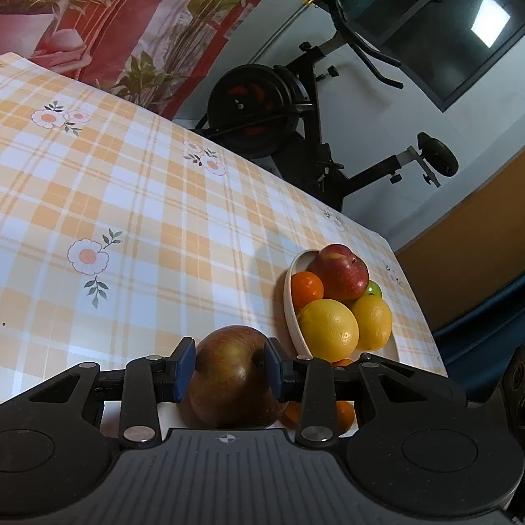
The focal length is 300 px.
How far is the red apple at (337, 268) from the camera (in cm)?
32.5
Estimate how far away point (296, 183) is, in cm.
130.3
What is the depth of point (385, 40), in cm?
106.5
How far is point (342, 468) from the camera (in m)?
0.050
